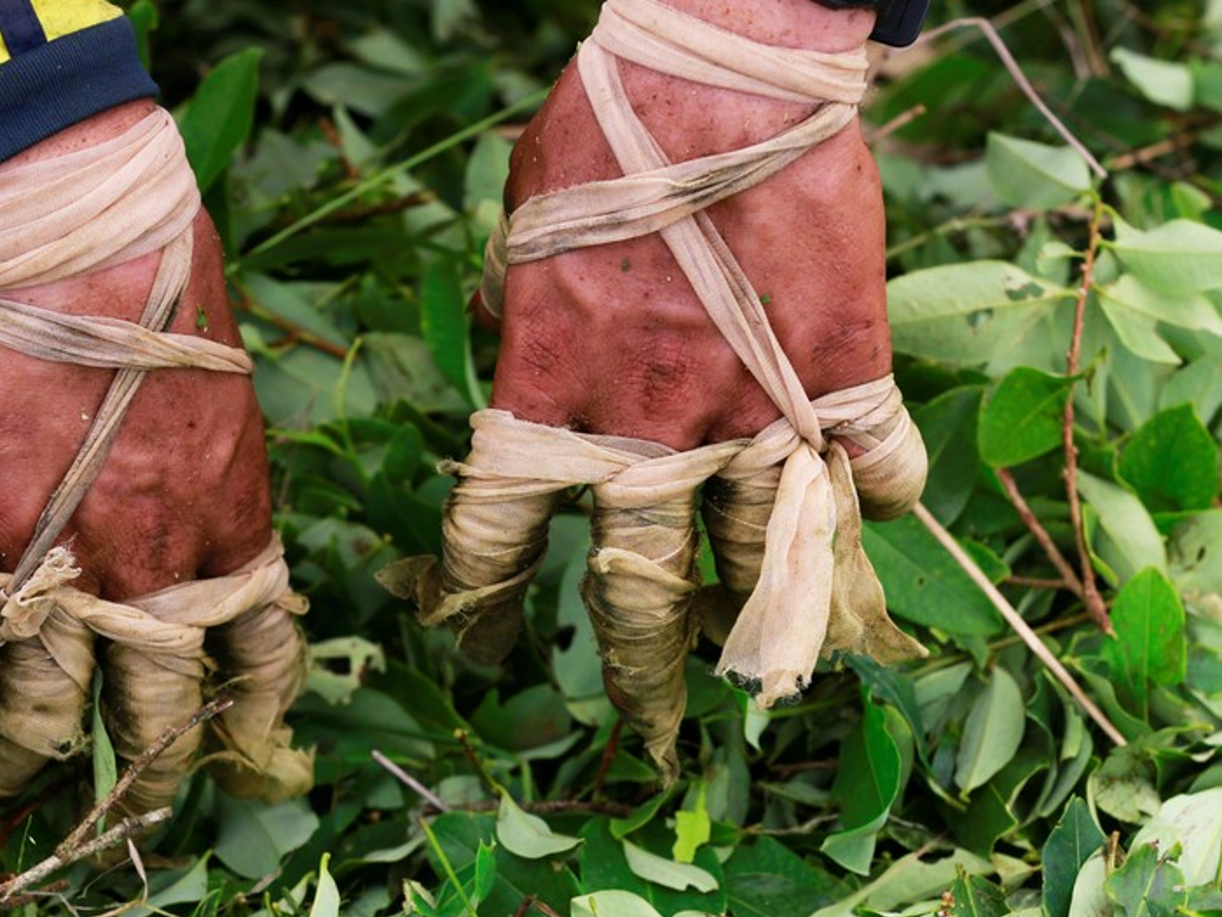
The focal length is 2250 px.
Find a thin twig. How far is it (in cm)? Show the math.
Pixel: (1069, 434)
Endpoints: (1097, 199), (1111, 636)
Size in pixels = √((1111 - 1097)² + (636 - 199)²) = 437 px
Actual size ≈ 12.1 cm
Depth = focal length × actual size / size in pixels = 2250 × 12.1 / 437 = 62.3 cm
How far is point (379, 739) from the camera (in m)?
0.633
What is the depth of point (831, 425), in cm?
53.9
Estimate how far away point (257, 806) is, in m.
0.615
